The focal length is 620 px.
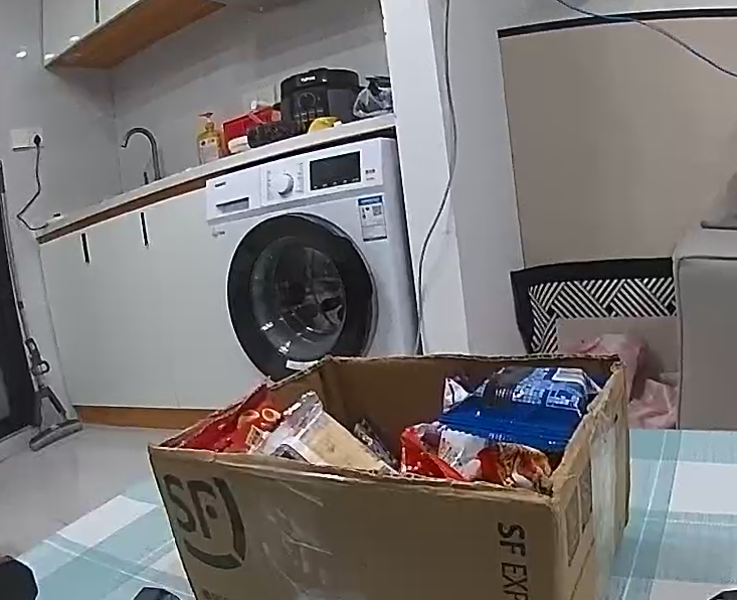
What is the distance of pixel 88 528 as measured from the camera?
1.518 ft

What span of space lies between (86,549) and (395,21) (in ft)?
5.095

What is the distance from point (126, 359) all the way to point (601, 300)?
77.00 inches

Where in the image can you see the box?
(396, 556)

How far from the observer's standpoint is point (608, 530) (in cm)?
25.4

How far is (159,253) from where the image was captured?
2.310 metres

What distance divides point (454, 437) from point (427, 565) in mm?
59

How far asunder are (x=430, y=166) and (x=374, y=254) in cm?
28.7

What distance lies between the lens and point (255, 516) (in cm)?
24.4

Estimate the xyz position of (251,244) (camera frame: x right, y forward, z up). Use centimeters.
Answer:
(-36.3, 190.0, 18.1)

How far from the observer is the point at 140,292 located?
241.7 centimetres

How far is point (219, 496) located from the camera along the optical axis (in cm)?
25.5

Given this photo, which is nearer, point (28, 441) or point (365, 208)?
point (365, 208)

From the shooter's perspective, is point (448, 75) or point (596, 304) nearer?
point (448, 75)

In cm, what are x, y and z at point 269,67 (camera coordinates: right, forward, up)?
(-44.6, 256.2, 103.1)

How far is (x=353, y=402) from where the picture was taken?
15.94 inches

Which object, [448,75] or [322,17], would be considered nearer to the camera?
[448,75]

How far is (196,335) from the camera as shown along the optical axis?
2280 millimetres
